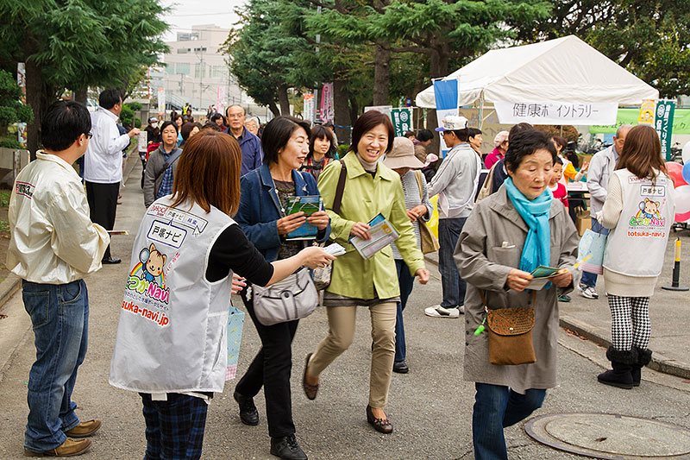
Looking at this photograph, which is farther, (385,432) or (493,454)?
(385,432)

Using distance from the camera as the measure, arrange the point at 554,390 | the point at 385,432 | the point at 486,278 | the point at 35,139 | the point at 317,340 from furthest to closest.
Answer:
1. the point at 35,139
2. the point at 317,340
3. the point at 554,390
4. the point at 385,432
5. the point at 486,278

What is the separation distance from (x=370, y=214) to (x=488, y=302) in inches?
50.5

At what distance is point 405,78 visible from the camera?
33.5 meters

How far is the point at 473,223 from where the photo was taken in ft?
12.0

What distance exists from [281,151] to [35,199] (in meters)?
1.33

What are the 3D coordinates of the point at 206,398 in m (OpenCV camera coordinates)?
(-0.55, 0.67, 2.95)

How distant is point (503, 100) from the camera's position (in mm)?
12844

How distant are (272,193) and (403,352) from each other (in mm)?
2301

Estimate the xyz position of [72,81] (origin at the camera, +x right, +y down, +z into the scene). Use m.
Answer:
(-6.51, -3.54, 17.62)

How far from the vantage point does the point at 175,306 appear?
283 centimetres

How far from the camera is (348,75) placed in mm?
31781

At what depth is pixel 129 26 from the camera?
628 inches

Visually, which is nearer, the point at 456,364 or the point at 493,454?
the point at 493,454

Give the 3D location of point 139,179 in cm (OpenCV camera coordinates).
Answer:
(-685, -169, 2461)

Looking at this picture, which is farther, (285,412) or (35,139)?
(35,139)

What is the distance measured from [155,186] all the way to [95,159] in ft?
3.32

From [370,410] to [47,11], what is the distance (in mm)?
12070

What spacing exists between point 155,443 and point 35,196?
1478 millimetres

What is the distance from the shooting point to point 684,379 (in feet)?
19.6

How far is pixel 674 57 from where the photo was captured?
23000mm

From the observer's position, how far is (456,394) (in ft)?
17.5

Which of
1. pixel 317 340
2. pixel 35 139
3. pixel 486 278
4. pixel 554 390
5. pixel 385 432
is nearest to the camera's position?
pixel 486 278
